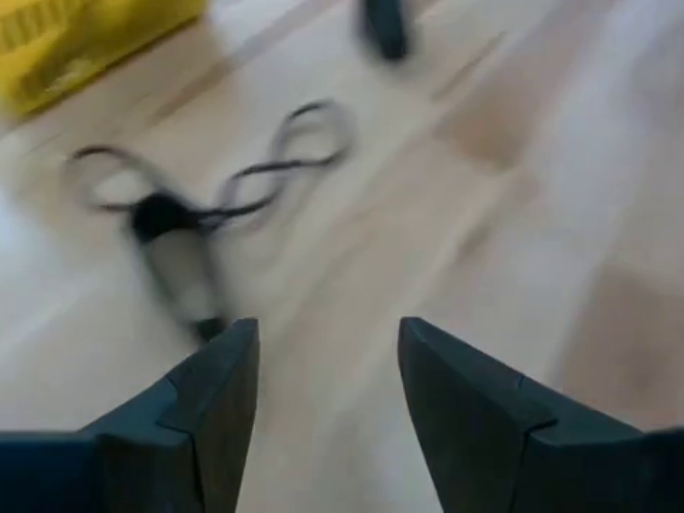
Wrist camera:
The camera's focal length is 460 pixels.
[request] Does the hand have to go higher or lower in its camera image to point at the yellow basket at [24, 49]?
[reply] Up
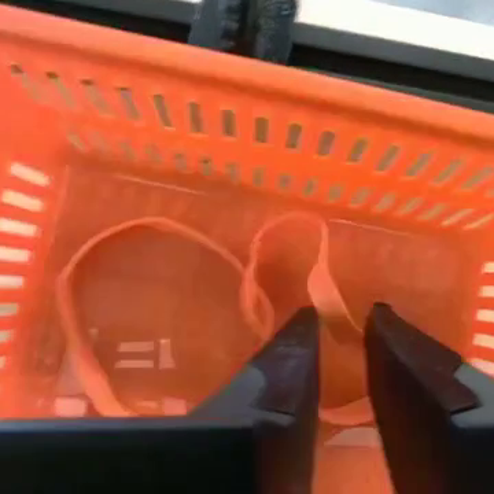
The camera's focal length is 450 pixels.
[request] Does the hand have to go higher or lower in its camera image to point at the orange basket at [54, 128]?
[reply] Up
